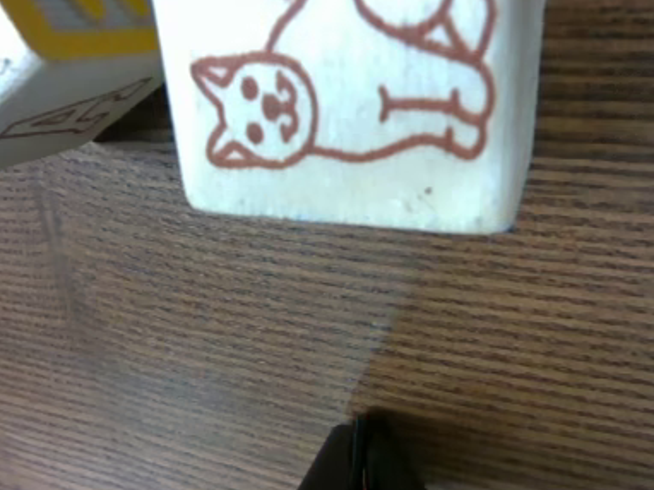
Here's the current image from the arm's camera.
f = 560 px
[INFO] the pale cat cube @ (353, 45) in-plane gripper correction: left by 0.000 m, then up by 0.067 m
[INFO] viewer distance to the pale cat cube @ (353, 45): 0.042 m
